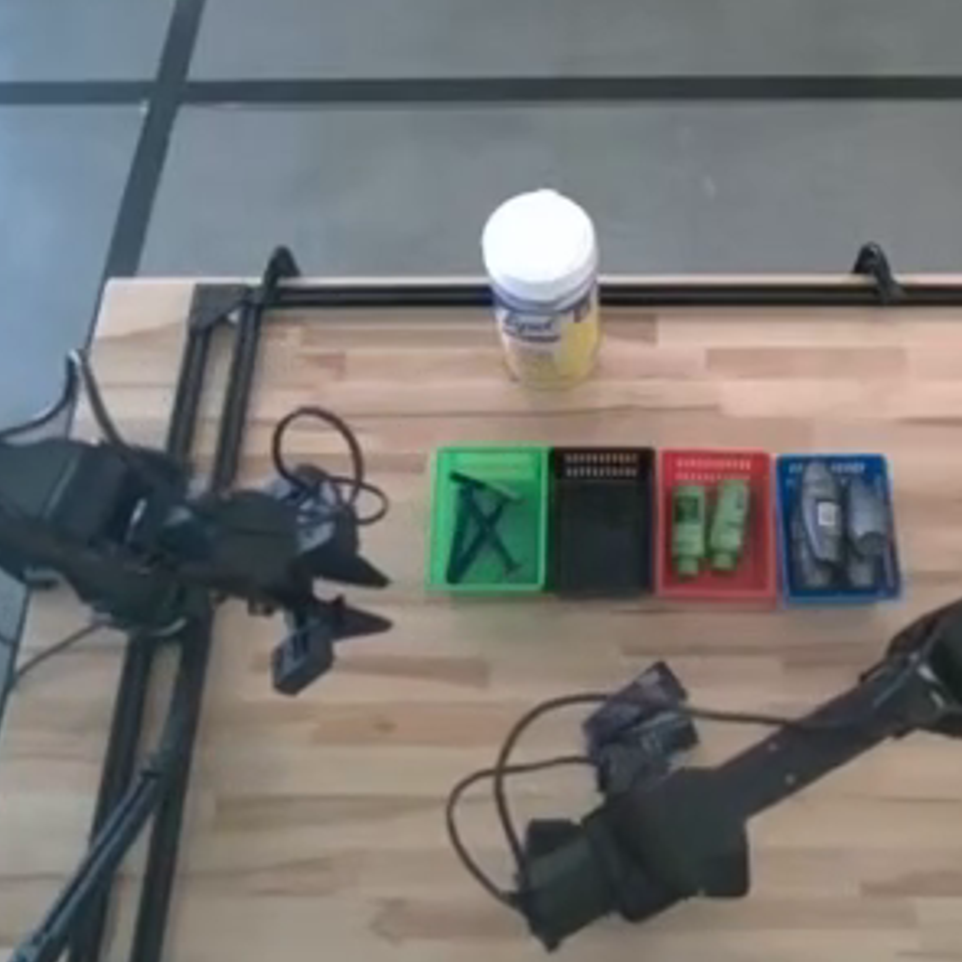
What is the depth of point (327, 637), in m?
0.757
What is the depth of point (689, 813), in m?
0.696
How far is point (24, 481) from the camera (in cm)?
69.2
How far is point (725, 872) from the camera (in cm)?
85.4
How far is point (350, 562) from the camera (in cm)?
85.4
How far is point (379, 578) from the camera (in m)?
0.872
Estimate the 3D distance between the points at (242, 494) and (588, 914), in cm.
38.0
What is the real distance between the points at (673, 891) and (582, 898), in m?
0.078
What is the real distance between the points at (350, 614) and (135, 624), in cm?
24.0
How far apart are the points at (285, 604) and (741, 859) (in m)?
0.426
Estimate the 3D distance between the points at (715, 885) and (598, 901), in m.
0.152
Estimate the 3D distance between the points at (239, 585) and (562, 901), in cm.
32.3
